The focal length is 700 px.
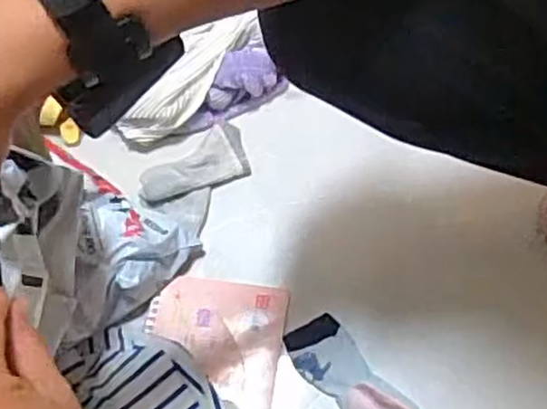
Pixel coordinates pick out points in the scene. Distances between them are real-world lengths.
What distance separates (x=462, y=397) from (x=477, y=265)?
136 mm

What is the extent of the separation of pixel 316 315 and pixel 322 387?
0.234 ft

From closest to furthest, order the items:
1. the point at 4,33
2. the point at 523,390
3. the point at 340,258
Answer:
the point at 4,33
the point at 523,390
the point at 340,258

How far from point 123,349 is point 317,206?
0.243 meters

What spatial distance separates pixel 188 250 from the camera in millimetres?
701

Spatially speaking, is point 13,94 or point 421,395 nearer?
point 13,94

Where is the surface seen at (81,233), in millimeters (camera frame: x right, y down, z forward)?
(-174, 26, 658)

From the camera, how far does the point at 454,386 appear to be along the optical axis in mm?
659

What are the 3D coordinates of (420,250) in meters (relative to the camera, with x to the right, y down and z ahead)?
(0.155, 0.048, 0.728)

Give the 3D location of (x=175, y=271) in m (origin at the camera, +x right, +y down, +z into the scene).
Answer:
(-0.095, 0.066, 0.703)

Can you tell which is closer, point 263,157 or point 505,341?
point 505,341

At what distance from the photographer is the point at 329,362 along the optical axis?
66.6 cm

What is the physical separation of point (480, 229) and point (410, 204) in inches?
3.11

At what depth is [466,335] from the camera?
67.9 cm

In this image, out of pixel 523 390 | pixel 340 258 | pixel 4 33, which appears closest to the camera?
pixel 4 33

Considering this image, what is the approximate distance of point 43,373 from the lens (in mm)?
329

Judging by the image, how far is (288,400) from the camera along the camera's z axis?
66.2 cm

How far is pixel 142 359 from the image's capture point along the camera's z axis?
2.164 feet

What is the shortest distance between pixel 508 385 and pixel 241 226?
308 mm

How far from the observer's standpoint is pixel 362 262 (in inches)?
28.50

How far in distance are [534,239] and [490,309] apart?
0.092 m

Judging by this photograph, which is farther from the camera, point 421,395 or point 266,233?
point 266,233

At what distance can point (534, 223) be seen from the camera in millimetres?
720
